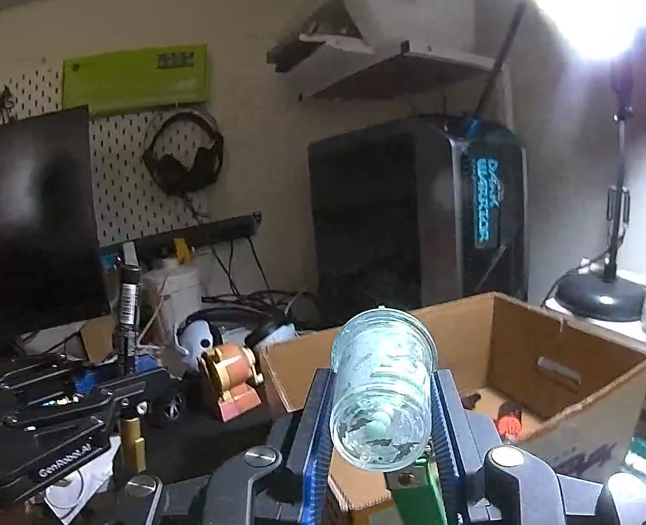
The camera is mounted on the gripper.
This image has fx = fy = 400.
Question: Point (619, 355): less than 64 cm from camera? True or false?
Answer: True.

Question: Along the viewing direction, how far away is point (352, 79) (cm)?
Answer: 73.1 cm.

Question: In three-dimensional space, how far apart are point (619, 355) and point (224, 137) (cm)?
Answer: 93.1 cm.

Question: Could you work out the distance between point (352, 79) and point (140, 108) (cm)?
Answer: 52.3 cm.

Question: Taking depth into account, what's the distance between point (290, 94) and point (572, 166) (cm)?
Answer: 71.2 cm.

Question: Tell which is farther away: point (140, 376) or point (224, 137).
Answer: Point (224, 137).

